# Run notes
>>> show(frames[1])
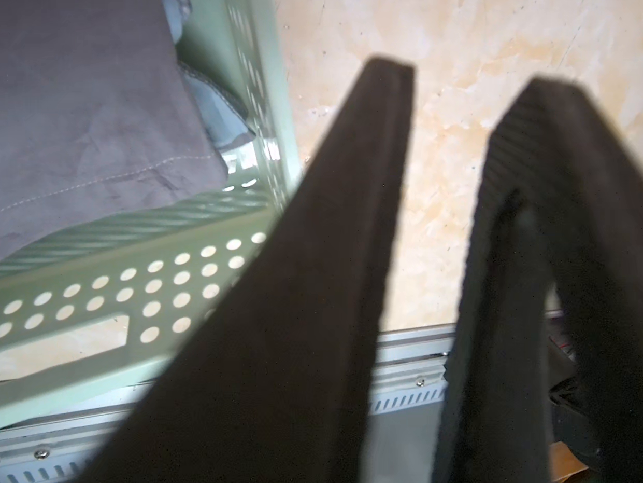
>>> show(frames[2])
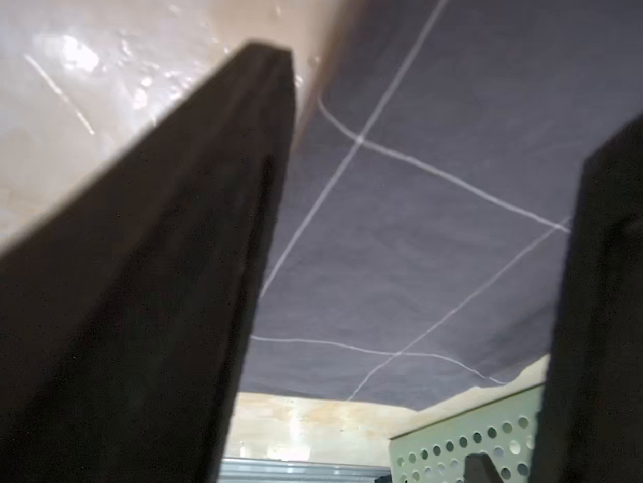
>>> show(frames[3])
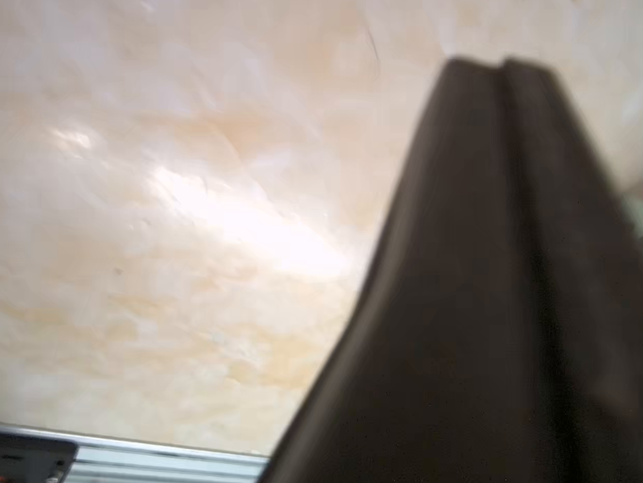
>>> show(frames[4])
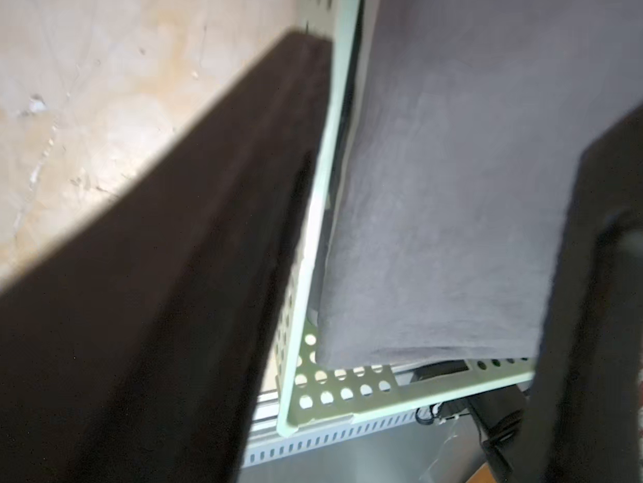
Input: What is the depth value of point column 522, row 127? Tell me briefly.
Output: The depth is 153mm.
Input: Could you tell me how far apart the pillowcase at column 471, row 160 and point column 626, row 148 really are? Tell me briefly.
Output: Looks like 87mm.
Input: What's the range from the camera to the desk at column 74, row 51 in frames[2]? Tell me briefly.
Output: Around 100mm.
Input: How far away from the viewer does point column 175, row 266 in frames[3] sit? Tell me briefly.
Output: Approximately 242mm.
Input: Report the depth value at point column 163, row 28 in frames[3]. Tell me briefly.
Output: Maybe 196mm.
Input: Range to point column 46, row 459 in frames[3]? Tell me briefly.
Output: Close to 298mm.
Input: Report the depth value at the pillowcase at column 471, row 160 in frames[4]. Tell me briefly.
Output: It's 154mm away.
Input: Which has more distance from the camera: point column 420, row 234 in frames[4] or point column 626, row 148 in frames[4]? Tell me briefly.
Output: Point column 420, row 234 in frames[4] is further away.
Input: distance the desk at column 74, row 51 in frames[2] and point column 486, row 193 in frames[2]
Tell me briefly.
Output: That's roughly 137mm.
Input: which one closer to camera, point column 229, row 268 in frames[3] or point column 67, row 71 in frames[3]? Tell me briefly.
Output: Point column 67, row 71 in frames[3], I think.
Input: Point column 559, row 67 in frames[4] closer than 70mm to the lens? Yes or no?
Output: no
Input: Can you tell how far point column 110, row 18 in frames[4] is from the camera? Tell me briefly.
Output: It's 171mm away.
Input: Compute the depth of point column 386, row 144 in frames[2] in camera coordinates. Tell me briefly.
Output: Close to 114mm.
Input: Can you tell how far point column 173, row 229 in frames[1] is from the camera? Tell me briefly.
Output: It's about 204mm away.
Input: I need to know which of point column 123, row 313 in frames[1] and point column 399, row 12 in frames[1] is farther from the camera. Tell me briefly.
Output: The more distant is point column 399, row 12 in frames[1].
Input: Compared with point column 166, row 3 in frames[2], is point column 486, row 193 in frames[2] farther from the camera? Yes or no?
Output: yes
